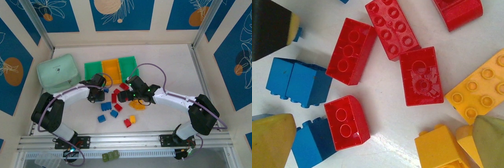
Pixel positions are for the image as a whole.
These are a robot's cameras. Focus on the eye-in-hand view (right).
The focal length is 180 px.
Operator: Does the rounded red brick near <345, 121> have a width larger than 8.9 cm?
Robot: No
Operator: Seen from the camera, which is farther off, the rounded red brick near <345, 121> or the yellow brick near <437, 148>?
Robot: The rounded red brick
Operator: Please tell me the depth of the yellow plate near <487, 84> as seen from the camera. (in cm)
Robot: 14.9 cm
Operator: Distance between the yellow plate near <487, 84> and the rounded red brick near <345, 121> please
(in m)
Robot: 0.135 m
